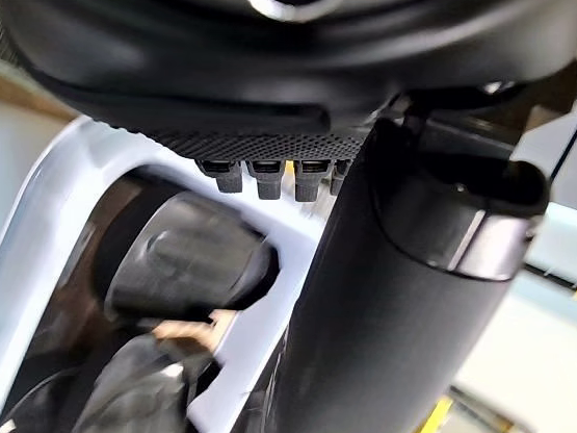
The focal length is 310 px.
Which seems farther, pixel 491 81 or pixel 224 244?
pixel 224 244

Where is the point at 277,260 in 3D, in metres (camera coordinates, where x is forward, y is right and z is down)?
(0.456, -0.016, 0.065)

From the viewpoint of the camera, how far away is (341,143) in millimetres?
85

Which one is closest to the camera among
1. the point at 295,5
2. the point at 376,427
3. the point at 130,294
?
the point at 295,5

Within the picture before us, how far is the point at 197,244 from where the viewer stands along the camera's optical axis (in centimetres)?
32.7

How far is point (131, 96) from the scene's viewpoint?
0.054 meters

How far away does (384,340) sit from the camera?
0.208 feet

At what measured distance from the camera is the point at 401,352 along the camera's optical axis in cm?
6.4

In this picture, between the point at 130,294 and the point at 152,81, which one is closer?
the point at 152,81

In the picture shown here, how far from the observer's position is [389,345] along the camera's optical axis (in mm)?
63

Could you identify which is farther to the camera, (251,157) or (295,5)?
(251,157)

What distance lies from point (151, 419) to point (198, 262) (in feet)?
0.559

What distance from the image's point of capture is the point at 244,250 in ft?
1.260

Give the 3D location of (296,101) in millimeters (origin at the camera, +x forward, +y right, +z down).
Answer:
(52, 1, -19)

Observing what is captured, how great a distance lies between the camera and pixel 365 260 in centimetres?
6.0

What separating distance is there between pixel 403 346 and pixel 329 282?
0.019 metres

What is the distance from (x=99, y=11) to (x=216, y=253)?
32.4cm

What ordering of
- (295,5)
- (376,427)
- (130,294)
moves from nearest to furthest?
(295,5), (376,427), (130,294)

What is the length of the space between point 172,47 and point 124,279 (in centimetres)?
28.0

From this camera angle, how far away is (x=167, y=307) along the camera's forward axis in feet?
1.096

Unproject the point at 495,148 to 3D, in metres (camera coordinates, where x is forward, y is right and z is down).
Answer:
(0.051, 0.034, -0.011)

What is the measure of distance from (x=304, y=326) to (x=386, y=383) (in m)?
0.022
